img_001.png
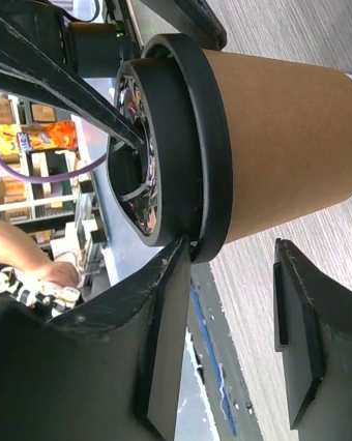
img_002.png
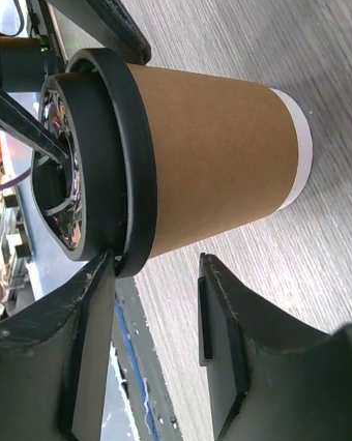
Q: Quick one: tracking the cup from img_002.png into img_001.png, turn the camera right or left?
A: right
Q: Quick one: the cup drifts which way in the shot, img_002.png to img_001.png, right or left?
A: right
